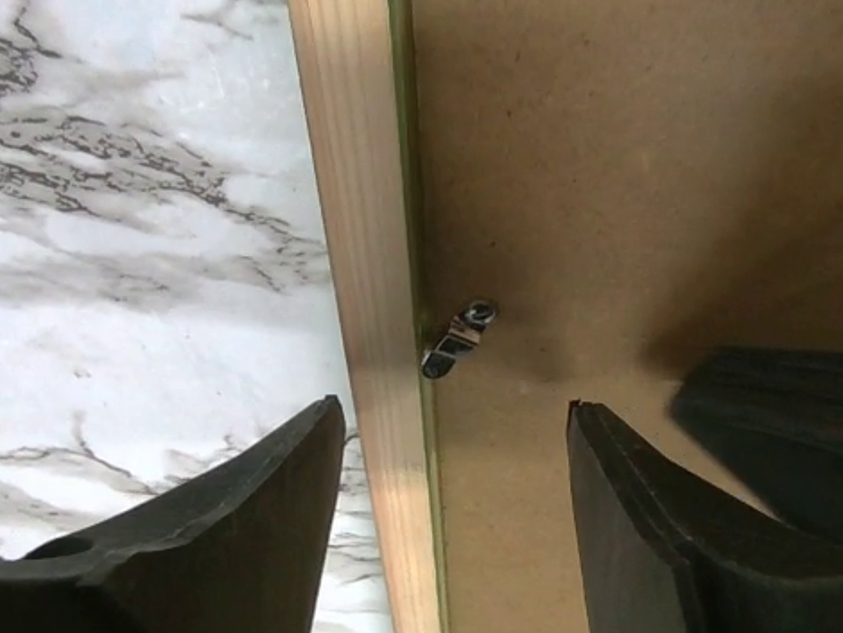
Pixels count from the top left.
**Could you estimate how far the small metal clip at [463, 332] is from the fingertips of the gripper? Report lengths in cm. Tell me briefly.**
roughly 1.9 cm

